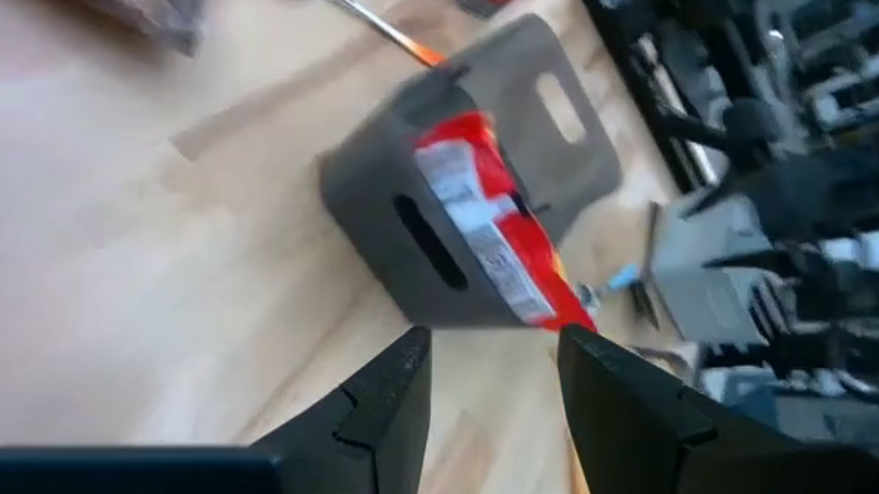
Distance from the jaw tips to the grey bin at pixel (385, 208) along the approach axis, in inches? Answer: 5.4 inches
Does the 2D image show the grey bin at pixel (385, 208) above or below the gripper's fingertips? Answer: above
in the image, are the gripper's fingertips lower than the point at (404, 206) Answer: yes
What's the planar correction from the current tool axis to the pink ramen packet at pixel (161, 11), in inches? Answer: 5.5 inches to the left / 3.4 inches up
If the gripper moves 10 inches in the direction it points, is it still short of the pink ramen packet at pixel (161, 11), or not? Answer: no
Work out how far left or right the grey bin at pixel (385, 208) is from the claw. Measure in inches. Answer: 1.8 inches to the left
